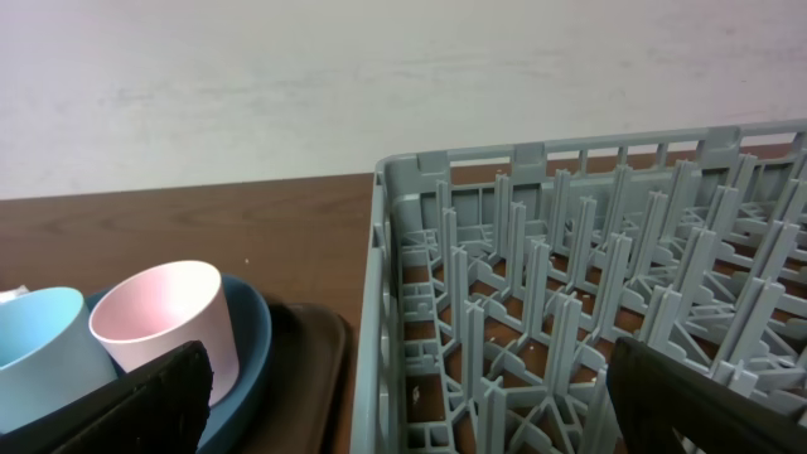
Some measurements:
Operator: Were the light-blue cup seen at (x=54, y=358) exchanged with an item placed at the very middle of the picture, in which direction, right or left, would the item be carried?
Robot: left
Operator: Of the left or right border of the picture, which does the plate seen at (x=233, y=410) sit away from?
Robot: right
